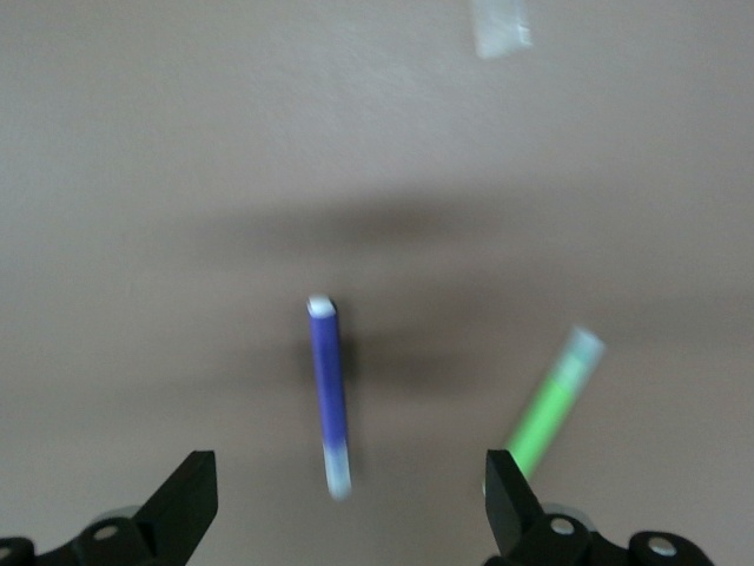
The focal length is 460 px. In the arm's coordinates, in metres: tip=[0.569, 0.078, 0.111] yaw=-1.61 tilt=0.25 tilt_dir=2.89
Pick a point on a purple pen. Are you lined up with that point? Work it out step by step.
Purple pen: at (331, 395)
Spot straight below the gripper: (373, 329)
Offset right in the picture ≈ -0.025 m
Offset up in the picture ≈ -0.041 m
Picture right, in the arm's axes = (cos(yaw), sin(yaw)) = (cos(-1.61), sin(-1.61)) = (-0.039, -0.999)
Picture up, in the arm's axes = (-sin(yaw), cos(yaw)) = (0.999, -0.039)
Move = offset right × picture right + offset up × picture up = -0.025 × (-0.039, -0.999) + (-0.041) × (0.999, -0.039) = (-0.040, 0.027) m
New position = tip + move = (0.569, 0.078) + (-0.040, 0.027) = (0.529, 0.105) m
Distance to move = √((-0.040)² + 0.027²) = 0.048 m
Lined up (within 0.02 m)? 0.048 ≥ 0.02, so no
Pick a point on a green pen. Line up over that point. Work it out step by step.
Green pen: at (553, 405)
Spot straight below the gripper: (373, 329)
Offset right in the picture ≈ 0.110 m
Offset up in the picture ≈ -0.048 m
Picture right, in the arm's axes = (cos(yaw), sin(yaw)) = (cos(-1.61), sin(-1.61)) = (-0.039, -0.999)
Picture up, in the arm's axes = (-sin(yaw), cos(yaw)) = (0.999, -0.039)
Move = offset right × picture right + offset up × picture up = 0.110 × (-0.039, -0.999) + (-0.048) × (0.999, -0.039) = (-0.052, -0.108) m
New position = tip + move = (0.569, 0.078) + (-0.052, -0.108) = (0.517, -0.030) m
Distance to move = √((-0.052)² + (-0.108)²) = 0.120 m
Lined up already (within 0.02 m)? 0.120 ≥ 0.02, so no
